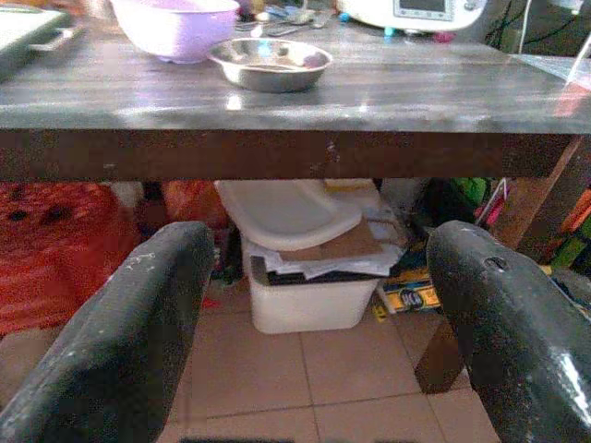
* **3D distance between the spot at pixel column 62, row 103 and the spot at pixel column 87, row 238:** 28.6 centimetres
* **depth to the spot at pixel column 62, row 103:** 33.2 centimetres
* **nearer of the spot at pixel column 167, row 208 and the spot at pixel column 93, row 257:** The spot at pixel column 93, row 257
